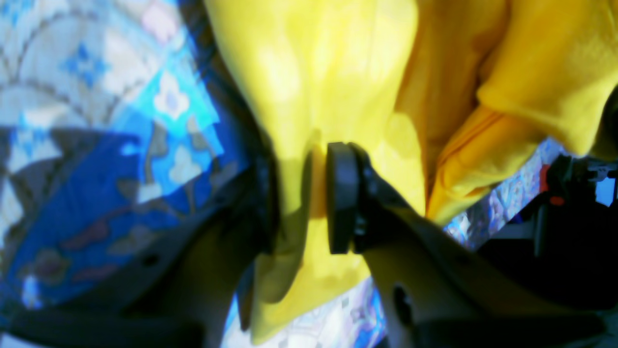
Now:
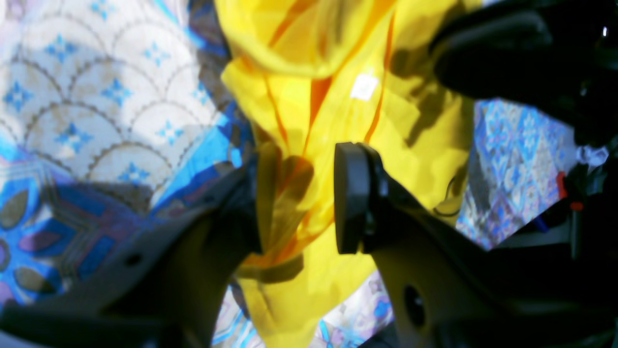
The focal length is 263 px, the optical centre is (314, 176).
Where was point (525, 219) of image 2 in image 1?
[509, 217]
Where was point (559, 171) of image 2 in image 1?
[543, 164]
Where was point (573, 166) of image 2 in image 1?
[555, 158]
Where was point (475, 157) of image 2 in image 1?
hidden
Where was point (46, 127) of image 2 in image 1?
out of view
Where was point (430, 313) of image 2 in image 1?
on the gripper
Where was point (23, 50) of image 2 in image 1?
out of view
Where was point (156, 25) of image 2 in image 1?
out of view
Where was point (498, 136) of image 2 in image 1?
hidden
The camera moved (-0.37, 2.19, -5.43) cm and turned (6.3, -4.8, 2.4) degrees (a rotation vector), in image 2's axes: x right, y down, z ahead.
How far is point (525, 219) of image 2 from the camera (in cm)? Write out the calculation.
Same point in image 1: (509, 217)
Lens distortion: small
Corrected for the turn = (509, 217) rotated by (-6.3, 4.8, -2.4) degrees = (553, 242)
Shift in x = 553 − 525 = 28 px
Pixels from centre = 553 − 314 = 239 px
Depth = (focal length × move right − pixels from centre × move ahead) ÷ shift = (263 × (-0.37) − 239 × (-5.43)) ÷ 28 = (-97.31 − (-1297.77)) ÷ 28 = 1200.46 ÷ 28 = 42.9 cm
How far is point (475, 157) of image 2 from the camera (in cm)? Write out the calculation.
Same point in image 1: hidden, so can't triangulate
Depth ≈ 32.8 cm
